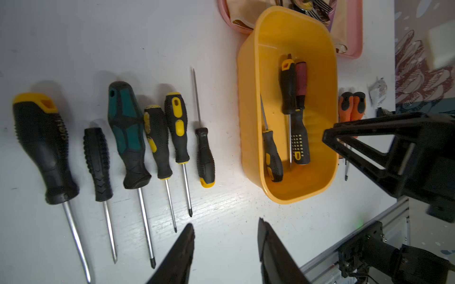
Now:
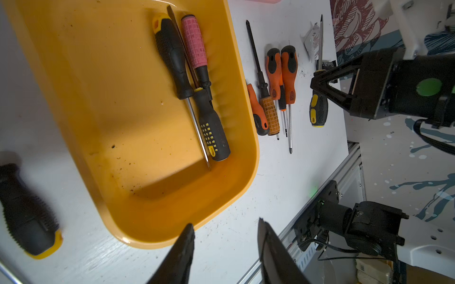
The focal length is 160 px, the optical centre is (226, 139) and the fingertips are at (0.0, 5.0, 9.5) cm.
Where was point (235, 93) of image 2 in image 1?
[322, 118]
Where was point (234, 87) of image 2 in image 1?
[322, 113]
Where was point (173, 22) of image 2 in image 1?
[294, 65]
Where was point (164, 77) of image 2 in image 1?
[277, 97]
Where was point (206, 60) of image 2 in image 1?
[305, 92]
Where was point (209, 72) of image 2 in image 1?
[305, 100]
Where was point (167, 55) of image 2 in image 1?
[284, 85]
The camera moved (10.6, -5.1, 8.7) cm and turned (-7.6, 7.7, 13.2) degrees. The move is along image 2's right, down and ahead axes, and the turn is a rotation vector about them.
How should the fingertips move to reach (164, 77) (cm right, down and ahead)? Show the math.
Match in image 1: (277, 97)
Lens distortion: small
Corrected for the turn = (277, 97) rotated by (7.6, -7.7, -13.2) degrees = (243, 67)
Parallax in x = 243 − 164 = 79 px
Pixels from centre = 243 − 226 = 17 px
Depth = (focal length × move right − pixels from centre × move ahead) ÷ parallax = (160 × 10.6 − 17 × 8.7) ÷ 79 = (1696 − 147.9) ÷ 79 = 1548.1 ÷ 79 = 19.6 cm
Right of the camera ≈ -7.6 cm
Down from the camera ≈ -7.2 cm
From the fingertips = (right, down, depth) − fingertips = (-7.6, -7.2, 19.6) − (0.0, 5.0, 9.5) = (-7.6, -12.2, 10.1) cm
Between the fingers? no
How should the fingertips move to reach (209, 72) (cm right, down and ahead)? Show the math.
Match in image 1: (305, 100)
Lens distortion: small
Corrected for the turn = (305, 100) rotated by (7.6, -7.7, -13.2) degrees = (270, 65)
Parallax in x = 270 − 209 = 61 px
Pixels from centre = 270 − 226 = 44 px
Depth = (focal length × move right − pixels from centre × move ahead) ÷ parallax = (160 × 10.6 − 44 × 8.7) ÷ 61 = (1696 − 382.8) ÷ 61 = 1313.2 ÷ 61 = 21.5 cm
Right of the camera ≈ -2.3 cm
Down from the camera ≈ -8.5 cm
From the fingertips = (right, down, depth) − fingertips = (-2.3, -8.5, 21.5) − (0.0, 5.0, 9.5) = (-2.3, -13.5, 12.0) cm
Between the fingers? no
